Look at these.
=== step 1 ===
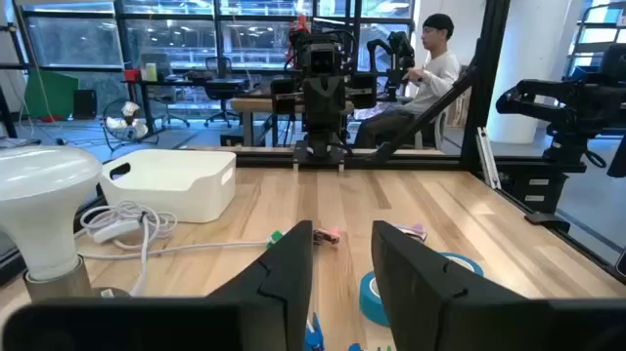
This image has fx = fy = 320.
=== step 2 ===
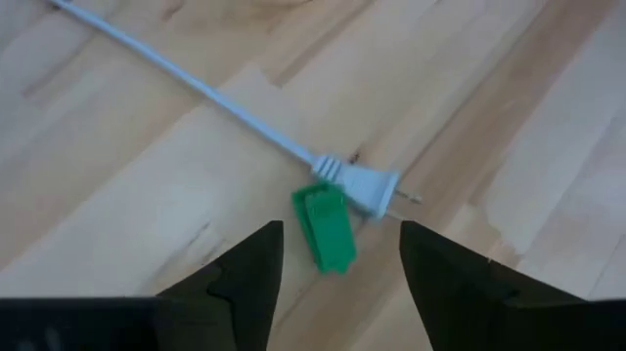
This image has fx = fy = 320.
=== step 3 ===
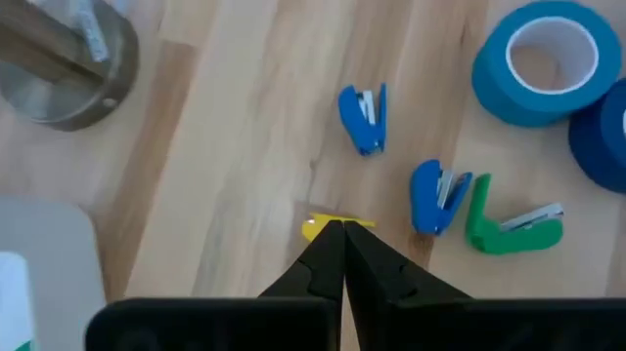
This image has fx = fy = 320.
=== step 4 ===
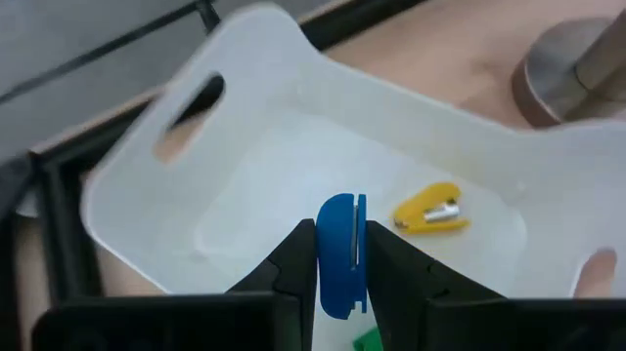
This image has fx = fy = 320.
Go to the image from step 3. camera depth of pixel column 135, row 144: 0.2 m
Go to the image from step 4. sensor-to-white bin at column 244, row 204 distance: 0.2 m
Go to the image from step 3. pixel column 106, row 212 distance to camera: 0.2 m
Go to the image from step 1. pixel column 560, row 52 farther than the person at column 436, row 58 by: 1.1 m
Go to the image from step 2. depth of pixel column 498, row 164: 0.2 m
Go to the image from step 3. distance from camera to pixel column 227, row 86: 0.2 m
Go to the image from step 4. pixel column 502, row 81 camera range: 0.2 m
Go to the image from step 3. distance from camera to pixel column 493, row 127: 0.2 m
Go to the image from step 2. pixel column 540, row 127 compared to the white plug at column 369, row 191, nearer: The white plug at column 369, row 191
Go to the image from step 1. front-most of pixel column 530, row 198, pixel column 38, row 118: Pixel column 530, row 198
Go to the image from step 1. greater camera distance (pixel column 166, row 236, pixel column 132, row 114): Pixel column 132, row 114
